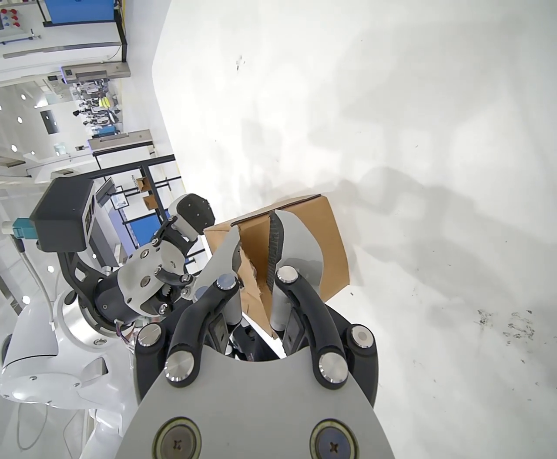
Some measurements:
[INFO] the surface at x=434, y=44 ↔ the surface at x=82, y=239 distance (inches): 9.2
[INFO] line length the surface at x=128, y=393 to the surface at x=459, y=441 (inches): 14.8
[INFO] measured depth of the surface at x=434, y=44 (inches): 3.0
